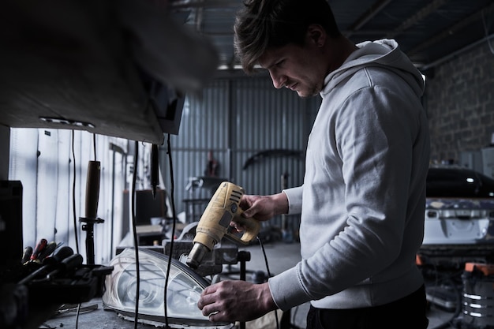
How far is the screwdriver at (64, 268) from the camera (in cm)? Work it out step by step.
Opposite edges: (46, 278), (82, 256)
Real size across the line of sight ≈ 7.4 cm
Size in the image = √((82 - 46)² + (278 - 256)²) = 42 px
Focal length ≈ 430 px
Distance from the camera = focal length × real size / size in the image = 430 × 7.4 / 42 = 75.8 cm
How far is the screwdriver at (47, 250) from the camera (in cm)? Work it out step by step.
Opposite edges: (55, 242), (38, 260)
Real size across the line of sight ≈ 7.1 cm
Size in the image = √((55 - 38)² + (260 - 242)²) = 25 px
Distance from the camera = focal length × real size / size in the image = 430 × 7.1 / 25 = 122.1 cm
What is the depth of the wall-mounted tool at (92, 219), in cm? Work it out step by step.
Opposite edges: (88, 163), (94, 264)
Real size across the line of sight ≈ 26.7 cm
Size in the image = √((94 - 88)² + (264 - 163)²) = 101 px
Distance from the camera = focal length × real size / size in the image = 430 × 26.7 / 101 = 113.7 cm
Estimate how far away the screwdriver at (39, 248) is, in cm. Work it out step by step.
Opposite edges: (46, 239), (32, 260)
Real size across the line of sight ≈ 7.6 cm
Size in the image = √((46 - 32)² + (260 - 239)²) = 25 px
Distance from the camera = focal length × real size / size in the image = 430 × 7.6 / 25 = 130.7 cm
